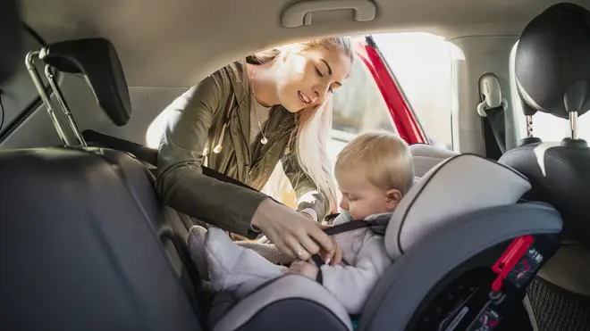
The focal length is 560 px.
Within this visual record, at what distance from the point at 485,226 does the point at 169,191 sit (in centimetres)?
64

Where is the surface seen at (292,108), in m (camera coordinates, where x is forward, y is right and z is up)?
(1.68, -0.01, 0.17)

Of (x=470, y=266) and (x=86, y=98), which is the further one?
(x=86, y=98)

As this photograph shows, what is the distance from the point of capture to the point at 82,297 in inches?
36.4

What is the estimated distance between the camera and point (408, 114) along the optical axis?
2418mm

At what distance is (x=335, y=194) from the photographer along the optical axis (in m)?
1.81

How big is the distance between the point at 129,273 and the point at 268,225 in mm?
289

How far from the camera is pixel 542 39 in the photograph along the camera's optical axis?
1.35 meters

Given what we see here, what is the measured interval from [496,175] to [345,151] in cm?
36

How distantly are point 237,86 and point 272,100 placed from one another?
144 mm

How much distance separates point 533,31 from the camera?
4.52 feet

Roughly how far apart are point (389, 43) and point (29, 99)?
1564 millimetres

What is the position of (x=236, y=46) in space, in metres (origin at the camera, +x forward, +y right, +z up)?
(1.55, -0.16, 0.33)

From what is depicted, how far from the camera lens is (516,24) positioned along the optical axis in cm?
168

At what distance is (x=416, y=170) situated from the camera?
5.01ft

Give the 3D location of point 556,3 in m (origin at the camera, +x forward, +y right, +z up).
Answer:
(1.51, 0.70, 0.44)

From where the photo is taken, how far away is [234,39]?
1520mm

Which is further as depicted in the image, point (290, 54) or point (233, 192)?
point (290, 54)

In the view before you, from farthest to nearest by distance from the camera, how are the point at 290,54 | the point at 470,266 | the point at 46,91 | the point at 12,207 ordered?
1. the point at 290,54
2. the point at 46,91
3. the point at 470,266
4. the point at 12,207

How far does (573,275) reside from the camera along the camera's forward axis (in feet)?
4.50

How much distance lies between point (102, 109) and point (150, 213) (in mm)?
226

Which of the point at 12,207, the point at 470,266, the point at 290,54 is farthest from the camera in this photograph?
the point at 290,54

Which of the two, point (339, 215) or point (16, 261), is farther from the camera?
point (339, 215)
